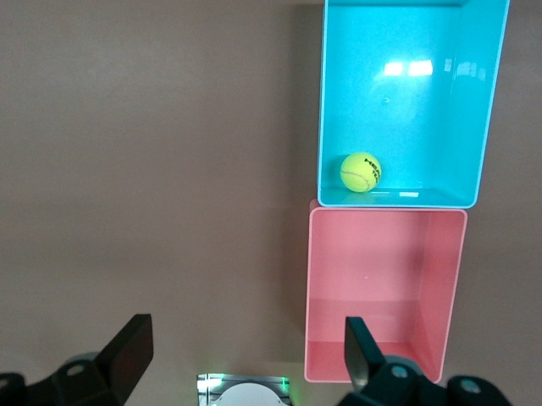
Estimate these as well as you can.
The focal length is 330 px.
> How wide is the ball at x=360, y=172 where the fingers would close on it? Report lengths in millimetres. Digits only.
68
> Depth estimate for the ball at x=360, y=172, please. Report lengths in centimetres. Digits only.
53.3
